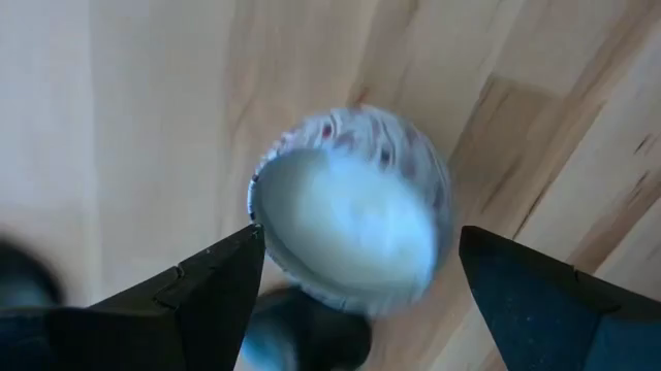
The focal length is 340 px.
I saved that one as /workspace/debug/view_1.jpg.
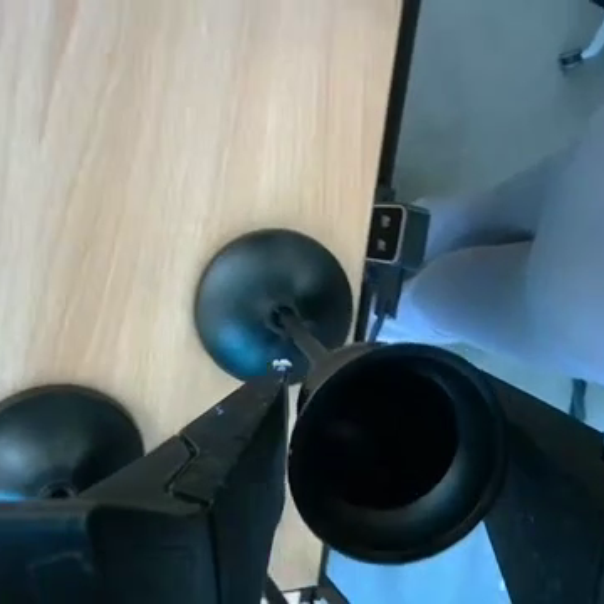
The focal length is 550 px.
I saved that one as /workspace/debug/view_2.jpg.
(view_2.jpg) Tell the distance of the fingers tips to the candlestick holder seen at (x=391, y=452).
approximately 0.025 m
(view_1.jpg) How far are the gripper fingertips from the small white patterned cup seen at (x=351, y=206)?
approximately 0.015 m
